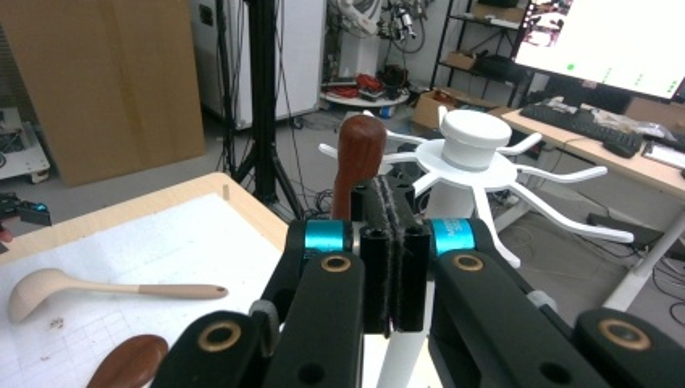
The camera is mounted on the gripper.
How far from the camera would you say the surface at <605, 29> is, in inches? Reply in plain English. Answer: From the lens, the surface at <605, 29> is about 51.8 inches away.
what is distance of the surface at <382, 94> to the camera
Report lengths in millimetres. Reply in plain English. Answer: The surface at <382, 94> sits 2940 millimetres from the camera.
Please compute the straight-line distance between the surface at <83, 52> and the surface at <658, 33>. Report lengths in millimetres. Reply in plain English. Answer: The real-world distance between the surface at <83, 52> and the surface at <658, 33> is approximately 2275 millimetres.
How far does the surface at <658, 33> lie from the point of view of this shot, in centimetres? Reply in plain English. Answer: In this image, the depth of the surface at <658, 33> is roughly 122.4 centimetres.
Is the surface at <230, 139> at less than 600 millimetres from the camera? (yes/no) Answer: no
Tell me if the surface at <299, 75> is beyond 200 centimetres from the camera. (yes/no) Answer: yes
